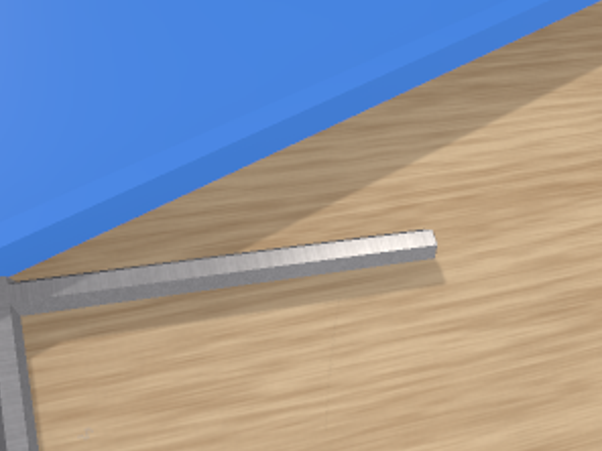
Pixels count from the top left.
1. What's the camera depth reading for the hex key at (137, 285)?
The estimated depth of the hex key at (137, 285) from the camera is 13.5 centimeters.
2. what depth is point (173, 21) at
Relative to the camera, point (173, 21) sits at a depth of 15.9 centimeters.
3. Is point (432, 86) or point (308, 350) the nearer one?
Looking at point (432, 86) and point (308, 350), what sits nearer the lens is point (308, 350).
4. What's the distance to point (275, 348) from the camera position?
The depth at point (275, 348) is 14.1 centimeters.
